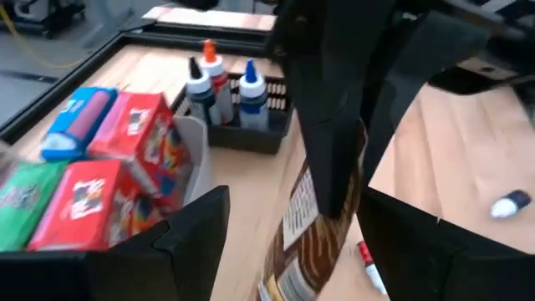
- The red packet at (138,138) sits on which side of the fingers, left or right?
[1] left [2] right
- 1
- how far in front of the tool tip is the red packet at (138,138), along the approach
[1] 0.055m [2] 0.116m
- 2
